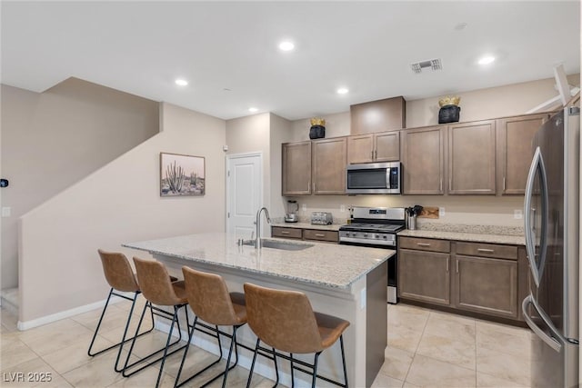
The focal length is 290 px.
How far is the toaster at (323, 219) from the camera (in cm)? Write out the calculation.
Edge pixels: (310, 218), (333, 218)
True size ~ 36.9 cm
Size in the image = 333 - 310 = 23 px
Distance = focal length * true size / size in the image = 290 * 36.9 / 23 = 465.3 cm
